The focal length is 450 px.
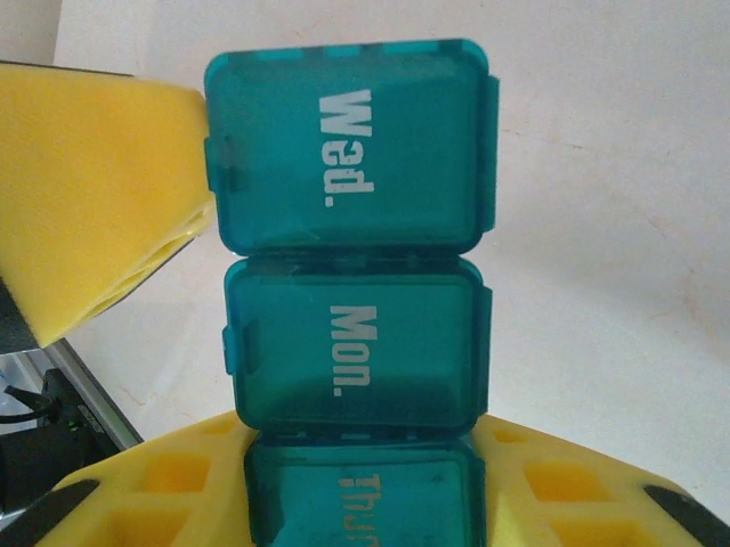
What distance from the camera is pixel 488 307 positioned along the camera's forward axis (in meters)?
0.066

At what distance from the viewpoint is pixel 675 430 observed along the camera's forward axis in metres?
0.135

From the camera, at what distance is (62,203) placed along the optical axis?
6.6 centimetres

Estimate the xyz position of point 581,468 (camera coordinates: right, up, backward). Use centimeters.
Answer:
(3.3, -2.9, -6.6)

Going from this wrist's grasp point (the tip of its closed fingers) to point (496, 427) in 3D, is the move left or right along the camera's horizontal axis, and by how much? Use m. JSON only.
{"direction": "right", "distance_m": 0.022}

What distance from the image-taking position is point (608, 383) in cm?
14.7

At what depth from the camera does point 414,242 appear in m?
0.064

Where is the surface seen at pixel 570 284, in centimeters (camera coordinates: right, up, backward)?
(7.2, -0.4, -15.4)

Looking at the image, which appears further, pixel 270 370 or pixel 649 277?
pixel 649 277

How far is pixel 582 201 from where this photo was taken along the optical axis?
0.153 m

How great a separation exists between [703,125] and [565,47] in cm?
5.3

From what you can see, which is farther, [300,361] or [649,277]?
[649,277]

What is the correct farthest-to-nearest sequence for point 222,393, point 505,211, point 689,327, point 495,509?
1. point 222,393
2. point 505,211
3. point 689,327
4. point 495,509

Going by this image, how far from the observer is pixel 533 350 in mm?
162

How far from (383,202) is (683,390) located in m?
0.127

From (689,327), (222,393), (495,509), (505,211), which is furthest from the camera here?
(222,393)

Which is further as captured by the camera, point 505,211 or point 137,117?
point 505,211

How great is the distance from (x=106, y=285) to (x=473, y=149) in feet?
0.196

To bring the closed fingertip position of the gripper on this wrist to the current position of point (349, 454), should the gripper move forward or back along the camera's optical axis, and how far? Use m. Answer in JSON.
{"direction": "back", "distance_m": 0.026}

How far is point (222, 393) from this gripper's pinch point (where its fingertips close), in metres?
0.204

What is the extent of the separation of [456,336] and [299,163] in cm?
3.4

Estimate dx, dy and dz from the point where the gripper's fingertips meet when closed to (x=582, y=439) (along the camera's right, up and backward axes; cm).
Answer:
(7.3, -2.3, -5.7)

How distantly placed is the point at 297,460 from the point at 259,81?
5.7cm

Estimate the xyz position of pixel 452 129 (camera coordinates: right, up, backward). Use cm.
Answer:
(1.2, 1.9, -6.0)

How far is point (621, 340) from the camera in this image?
145 mm

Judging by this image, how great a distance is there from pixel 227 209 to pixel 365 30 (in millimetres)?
181

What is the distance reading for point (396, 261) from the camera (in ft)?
0.213
